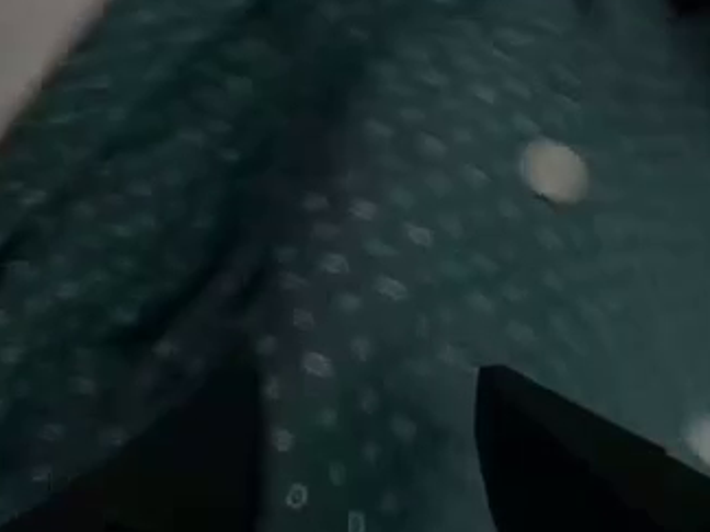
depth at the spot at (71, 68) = 15.7 centimetres
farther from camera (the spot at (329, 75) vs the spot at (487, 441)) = The spot at (329, 75)
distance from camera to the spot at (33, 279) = 14.5 centimetres
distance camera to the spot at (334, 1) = 16.9 centimetres
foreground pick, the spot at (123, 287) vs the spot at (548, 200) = The spot at (123, 287)
